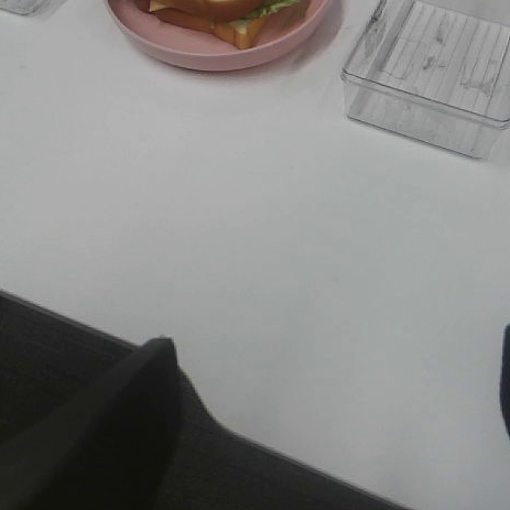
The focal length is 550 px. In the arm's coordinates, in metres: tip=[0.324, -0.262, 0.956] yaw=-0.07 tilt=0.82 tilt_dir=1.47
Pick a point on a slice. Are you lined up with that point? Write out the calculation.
Slice: at (218, 0)
Spot straight below the gripper: (309, 447)
Error right in the picture ~ -0.078 m
Error up in the picture ~ 0.337 m
Picture right, in the arm's axes = (cos(yaw), sin(yaw)) = (cos(-0.07), sin(-0.07)) = (0.998, -0.070)
Picture up, in the arm's axes = (-sin(yaw), cos(yaw)) = (0.070, 0.998)
Move = error right * picture right + error up * picture up = -0.078 * (0.998, -0.070) + 0.337 * (0.070, 0.998) = (-0.054, 0.342) m
Goal = tip + move = (0.324, -0.262) + (-0.054, 0.342) = (0.270, 0.080) m
Length of the move = sqrt((-0.054)**2 + 0.342**2) = 0.346 m
Lined up (within 0.02 m)? 0.346 >= 0.02, so no
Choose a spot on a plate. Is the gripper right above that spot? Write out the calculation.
Plate: at (172, 44)
Spot straight below the gripper: (309, 447)
Error right in the picture ~ -0.123 m
Error up in the picture ~ 0.330 m
Picture right, in the arm's axes = (cos(yaw), sin(yaw)) = (cos(-0.07), sin(-0.07)) = (0.998, -0.070)
Picture up, in the arm's axes = (-sin(yaw), cos(yaw)) = (0.070, 0.998)
Move = error right * picture right + error up * picture up = -0.123 * (0.998, -0.070) + 0.330 * (0.070, 0.998) = (-0.100, 0.338) m
Goal = tip + move = (0.324, -0.262) + (-0.100, 0.338) = (0.224, 0.076) m
Length of the move = sqrt((-0.100)**2 + 0.338**2) = 0.352 m
Lined up (within 0.02 m)? 0.352 >= 0.02, so no
